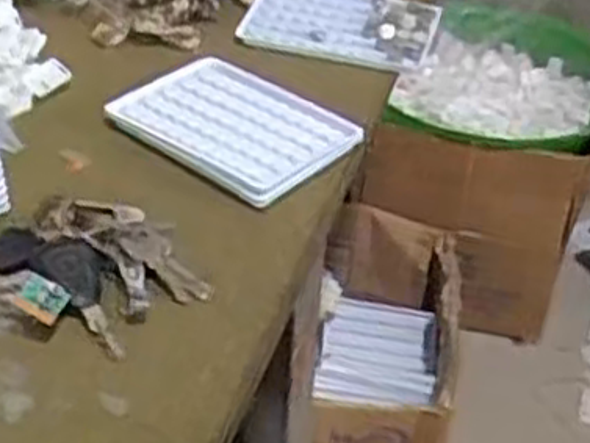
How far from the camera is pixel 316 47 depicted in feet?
2.43

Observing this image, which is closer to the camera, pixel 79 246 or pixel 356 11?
pixel 79 246

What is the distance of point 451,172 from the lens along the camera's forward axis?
133.2cm

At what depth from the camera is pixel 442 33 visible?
1.52 metres

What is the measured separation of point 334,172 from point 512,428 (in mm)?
873

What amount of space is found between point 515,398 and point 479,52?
474mm

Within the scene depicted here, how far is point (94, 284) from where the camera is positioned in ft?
1.70

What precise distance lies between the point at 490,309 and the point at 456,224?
0.501ft

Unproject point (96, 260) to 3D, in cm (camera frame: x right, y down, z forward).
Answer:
(-9.9, 1.9, 53.1)

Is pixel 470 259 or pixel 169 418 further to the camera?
pixel 470 259

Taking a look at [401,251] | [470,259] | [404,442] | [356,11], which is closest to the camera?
[356,11]

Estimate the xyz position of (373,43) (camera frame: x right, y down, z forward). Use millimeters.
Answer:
(54, -123, 734)

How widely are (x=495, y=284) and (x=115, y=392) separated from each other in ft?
3.33

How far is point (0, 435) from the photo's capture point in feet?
1.51

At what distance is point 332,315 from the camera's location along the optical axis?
3.917 feet

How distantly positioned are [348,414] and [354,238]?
29.4 cm

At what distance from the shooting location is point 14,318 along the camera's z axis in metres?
0.50

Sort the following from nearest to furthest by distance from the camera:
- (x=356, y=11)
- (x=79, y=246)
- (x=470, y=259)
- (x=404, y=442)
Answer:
1. (x=79, y=246)
2. (x=356, y=11)
3. (x=404, y=442)
4. (x=470, y=259)

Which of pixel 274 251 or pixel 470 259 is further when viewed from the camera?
pixel 470 259

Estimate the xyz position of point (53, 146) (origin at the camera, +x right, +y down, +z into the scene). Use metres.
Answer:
(-0.143, -0.044, 0.629)

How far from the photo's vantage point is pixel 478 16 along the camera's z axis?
4.977ft

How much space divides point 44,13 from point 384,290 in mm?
602

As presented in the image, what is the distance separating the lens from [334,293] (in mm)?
1225
